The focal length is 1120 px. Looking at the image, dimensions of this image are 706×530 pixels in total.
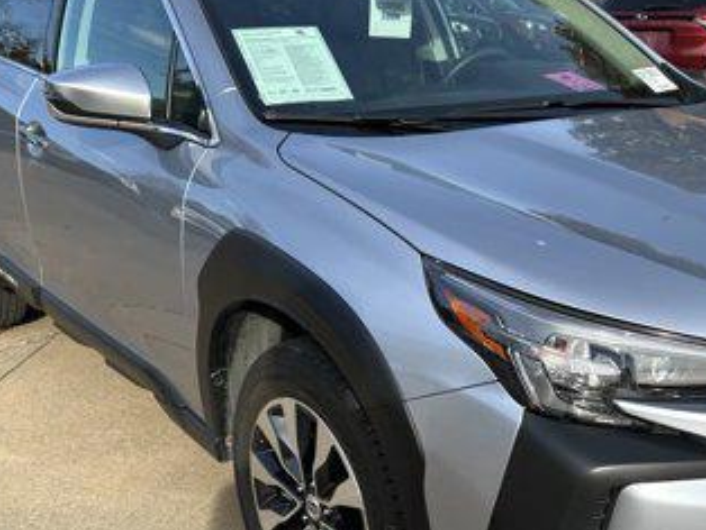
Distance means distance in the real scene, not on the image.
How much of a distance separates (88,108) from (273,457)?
3.35 feet

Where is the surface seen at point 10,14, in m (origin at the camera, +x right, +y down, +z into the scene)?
(-1.26, -0.92, 4.38)

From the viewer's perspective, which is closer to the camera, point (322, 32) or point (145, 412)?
point (322, 32)

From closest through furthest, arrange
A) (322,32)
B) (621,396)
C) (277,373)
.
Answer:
1. (621,396)
2. (277,373)
3. (322,32)

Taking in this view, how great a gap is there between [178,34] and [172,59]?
75 millimetres

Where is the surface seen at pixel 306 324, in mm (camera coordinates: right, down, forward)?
(-99, 130, 2446)

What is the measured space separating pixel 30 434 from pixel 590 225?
2.60 meters

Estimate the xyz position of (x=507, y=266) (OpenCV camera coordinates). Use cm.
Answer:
(29, 0, 214)

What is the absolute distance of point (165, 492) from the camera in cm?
367

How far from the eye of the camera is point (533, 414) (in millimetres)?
1992

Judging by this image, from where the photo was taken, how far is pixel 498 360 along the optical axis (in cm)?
205

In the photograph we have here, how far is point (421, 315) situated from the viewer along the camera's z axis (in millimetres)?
2190

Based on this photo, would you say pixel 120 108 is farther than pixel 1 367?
No

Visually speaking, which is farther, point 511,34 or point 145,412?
point 145,412

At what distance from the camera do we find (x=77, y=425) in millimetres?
4226

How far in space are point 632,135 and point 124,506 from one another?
1947mm

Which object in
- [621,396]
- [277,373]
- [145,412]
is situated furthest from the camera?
[145,412]

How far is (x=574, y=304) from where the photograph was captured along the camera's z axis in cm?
204

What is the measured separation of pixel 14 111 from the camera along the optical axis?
4013 millimetres

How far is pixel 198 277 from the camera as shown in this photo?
291 centimetres

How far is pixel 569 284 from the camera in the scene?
2079mm

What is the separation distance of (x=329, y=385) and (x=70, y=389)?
241cm

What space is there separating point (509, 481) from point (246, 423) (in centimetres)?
99
